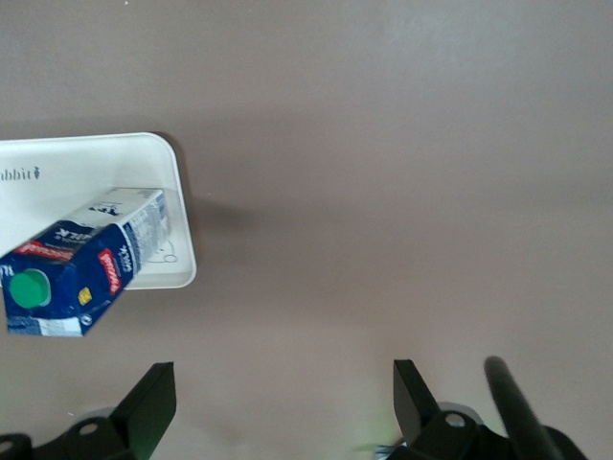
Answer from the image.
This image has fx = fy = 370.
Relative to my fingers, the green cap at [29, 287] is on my left.
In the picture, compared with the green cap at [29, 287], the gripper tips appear lower.
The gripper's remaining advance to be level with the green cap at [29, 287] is 14.6 centimeters.
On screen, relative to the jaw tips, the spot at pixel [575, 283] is higher.
